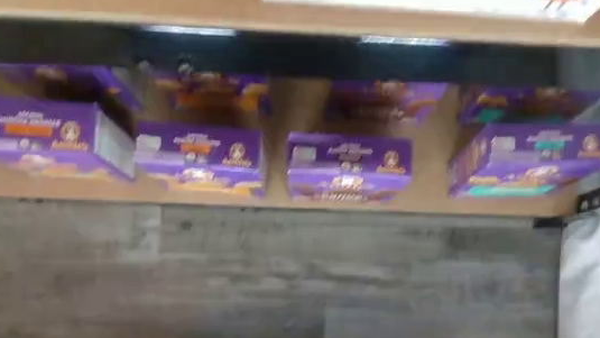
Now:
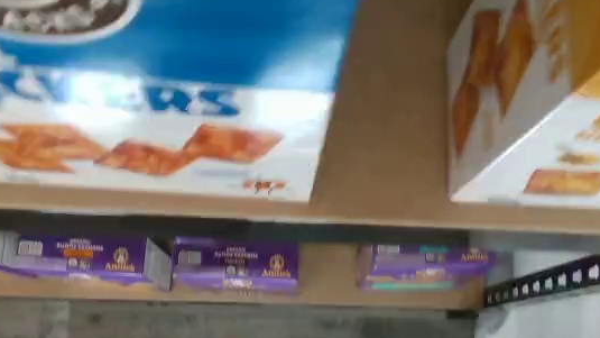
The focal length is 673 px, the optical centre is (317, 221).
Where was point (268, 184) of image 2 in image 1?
out of view
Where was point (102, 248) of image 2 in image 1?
[219, 143]
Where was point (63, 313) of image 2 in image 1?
[154, 220]
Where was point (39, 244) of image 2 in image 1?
[158, 139]
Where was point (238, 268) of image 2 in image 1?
[353, 164]
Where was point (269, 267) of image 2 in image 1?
[384, 163]
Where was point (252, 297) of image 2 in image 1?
[347, 202]
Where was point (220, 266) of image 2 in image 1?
[335, 162]
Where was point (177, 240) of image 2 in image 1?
[290, 137]
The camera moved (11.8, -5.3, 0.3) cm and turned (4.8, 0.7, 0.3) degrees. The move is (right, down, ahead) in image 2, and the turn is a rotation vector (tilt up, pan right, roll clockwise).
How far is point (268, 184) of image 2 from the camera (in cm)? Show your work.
In image 1: out of view, so can't triangulate
Depth by eye ≈ 27.4 cm
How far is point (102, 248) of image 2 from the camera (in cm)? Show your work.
In image 1: (219, 143)
Lens distortion: small
Without the rotation = (219, 143) rotated by (-4.8, -0.7, -0.3) degrees = (211, 200)
Parallax in x = 211 − 102 = 109 px
Pixels from centre = 211 − 317 = -106 px
Depth = (focal length × move right − pixels from centre × move ahead) / parallax = (673 × 11.8 − (-106) × 0.3) / 109 = (7941.4 − (-31.8)) / 109 = 7973.2 / 109 = 73.1 cm
